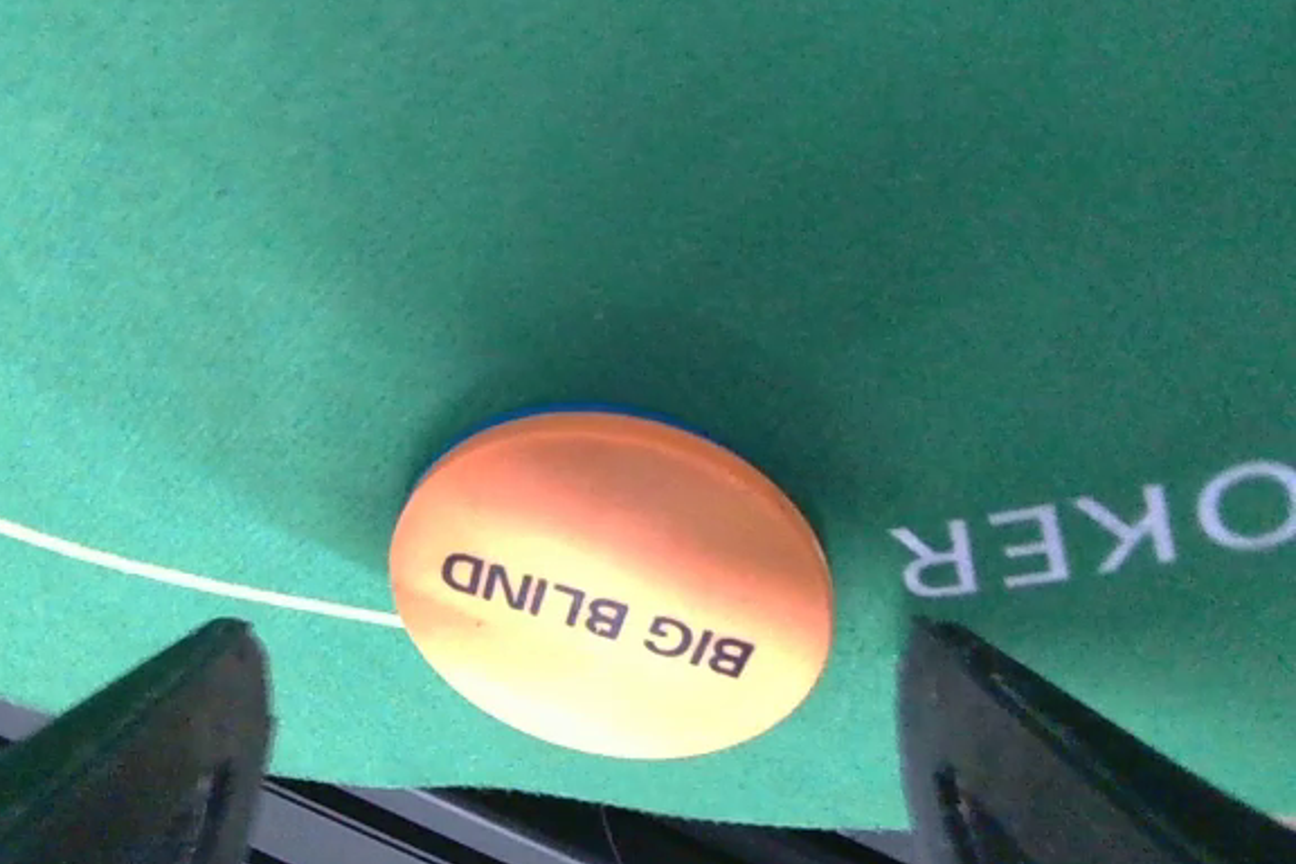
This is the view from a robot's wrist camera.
breadth of the orange disc marked BIG BLIND near (610, 583): 0.05m
